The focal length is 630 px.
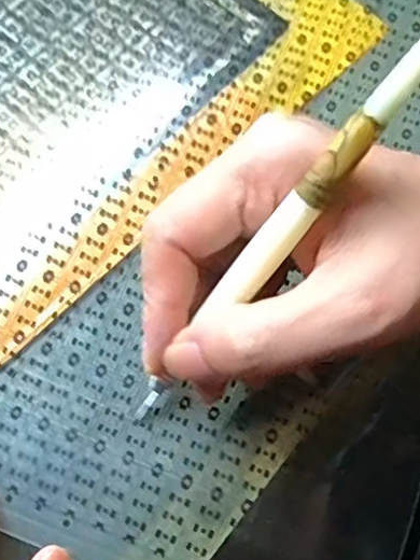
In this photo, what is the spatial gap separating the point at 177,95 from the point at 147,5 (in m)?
0.046

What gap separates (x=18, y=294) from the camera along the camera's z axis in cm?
21.6

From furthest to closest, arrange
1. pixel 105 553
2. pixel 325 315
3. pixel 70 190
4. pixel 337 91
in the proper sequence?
pixel 337 91
pixel 70 190
pixel 105 553
pixel 325 315

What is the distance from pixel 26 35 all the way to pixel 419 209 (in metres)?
0.176

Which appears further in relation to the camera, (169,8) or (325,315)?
(169,8)

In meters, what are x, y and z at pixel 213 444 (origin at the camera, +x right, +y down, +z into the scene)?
(0.001, 0.053, 0.201)

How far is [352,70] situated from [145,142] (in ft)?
0.287

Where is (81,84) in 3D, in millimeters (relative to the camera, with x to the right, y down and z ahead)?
(-51, -76, 250)

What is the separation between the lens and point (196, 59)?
256mm

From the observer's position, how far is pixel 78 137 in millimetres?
240

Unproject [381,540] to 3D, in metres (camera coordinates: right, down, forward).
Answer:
(0.057, 0.086, 0.206)

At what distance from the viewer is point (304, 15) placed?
0.882ft

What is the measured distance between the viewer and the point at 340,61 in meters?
0.262

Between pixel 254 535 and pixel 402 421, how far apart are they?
0.212ft

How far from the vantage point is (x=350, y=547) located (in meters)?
0.202

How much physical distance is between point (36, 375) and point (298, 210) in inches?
4.10

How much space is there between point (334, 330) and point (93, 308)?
9.2cm

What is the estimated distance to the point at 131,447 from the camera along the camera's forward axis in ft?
0.655

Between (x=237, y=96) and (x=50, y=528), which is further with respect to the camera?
(x=237, y=96)

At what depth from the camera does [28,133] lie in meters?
0.240

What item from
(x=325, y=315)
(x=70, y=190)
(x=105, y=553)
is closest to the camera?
(x=325, y=315)

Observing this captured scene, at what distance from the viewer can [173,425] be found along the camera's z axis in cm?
20.3

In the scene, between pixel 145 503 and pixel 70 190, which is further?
pixel 70 190
